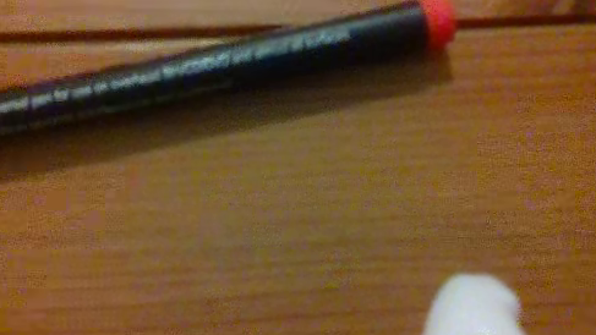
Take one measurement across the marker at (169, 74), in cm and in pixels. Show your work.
True span ≈ 1.0 cm
Edges: (166, 58), (174, 101)
Apparent span = sqrt((174 - 166)^2 + (101 - 58)^2) = 44 px
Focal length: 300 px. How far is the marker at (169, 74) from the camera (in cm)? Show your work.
Distance = focal length * true span / apparent span = 300 * 1.0 / 44 = 6.8 cm
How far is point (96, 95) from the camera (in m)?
0.072
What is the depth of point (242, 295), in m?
0.074
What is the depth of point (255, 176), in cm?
7.6
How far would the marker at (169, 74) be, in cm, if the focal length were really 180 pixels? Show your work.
Distance = focal length * true span / apparent span = 180 * 1.0 / 44 = 4.1 cm
